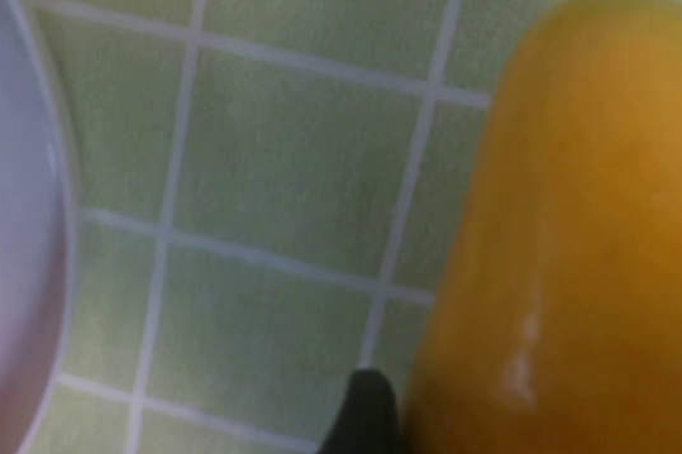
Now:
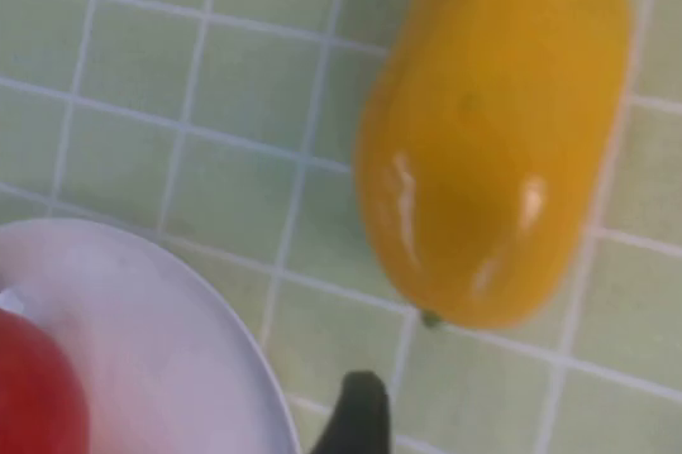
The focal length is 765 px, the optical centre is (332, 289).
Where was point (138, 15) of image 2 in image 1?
out of view
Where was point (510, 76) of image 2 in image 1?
out of view
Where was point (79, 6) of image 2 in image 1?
out of view
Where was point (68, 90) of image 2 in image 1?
out of view
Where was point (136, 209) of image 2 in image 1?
out of view
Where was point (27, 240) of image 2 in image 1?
out of view
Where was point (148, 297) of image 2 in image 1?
out of view
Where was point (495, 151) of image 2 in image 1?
out of view
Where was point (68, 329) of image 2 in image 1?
out of view
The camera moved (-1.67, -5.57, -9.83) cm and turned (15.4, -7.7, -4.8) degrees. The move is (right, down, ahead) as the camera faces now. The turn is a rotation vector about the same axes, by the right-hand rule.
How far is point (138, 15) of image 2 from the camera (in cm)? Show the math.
In image 1: out of view, so can't triangulate
Depth ≈ 27.7 cm
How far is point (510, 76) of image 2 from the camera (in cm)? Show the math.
In image 1: out of view, so can't triangulate
Depth ≈ 18.8 cm
